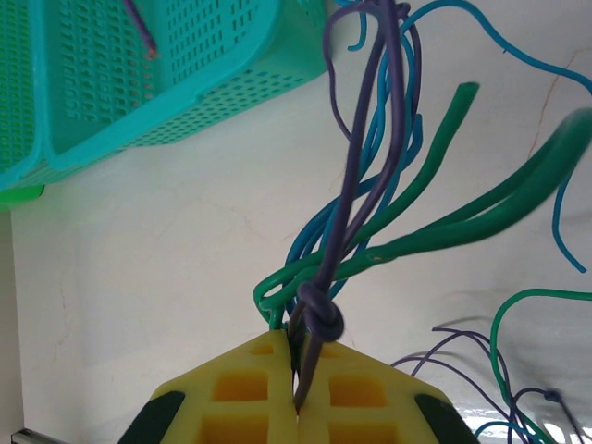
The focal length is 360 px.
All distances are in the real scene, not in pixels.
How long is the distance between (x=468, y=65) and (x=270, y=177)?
0.512 feet

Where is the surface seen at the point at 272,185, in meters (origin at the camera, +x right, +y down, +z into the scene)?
(-0.017, -0.029, 0.291)

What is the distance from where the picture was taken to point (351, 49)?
0.814 ft

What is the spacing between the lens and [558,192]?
18.1 cm

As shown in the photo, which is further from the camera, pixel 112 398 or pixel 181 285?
pixel 112 398

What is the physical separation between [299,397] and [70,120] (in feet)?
1.109

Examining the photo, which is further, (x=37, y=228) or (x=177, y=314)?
(x=37, y=228)

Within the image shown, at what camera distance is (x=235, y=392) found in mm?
70

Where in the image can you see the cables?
(518, 188)

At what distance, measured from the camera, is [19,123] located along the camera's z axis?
0.503 m

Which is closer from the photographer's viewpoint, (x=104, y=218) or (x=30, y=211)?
(x=104, y=218)

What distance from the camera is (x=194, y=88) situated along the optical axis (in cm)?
18.9

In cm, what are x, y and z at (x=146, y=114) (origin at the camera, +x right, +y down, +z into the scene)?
(-8.8, -6.4, 21.6)

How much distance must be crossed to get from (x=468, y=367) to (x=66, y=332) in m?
0.538

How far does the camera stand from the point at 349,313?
9.85 inches

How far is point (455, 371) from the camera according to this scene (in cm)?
20.9

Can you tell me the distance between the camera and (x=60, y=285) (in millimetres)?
531

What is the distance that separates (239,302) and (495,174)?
0.713 feet
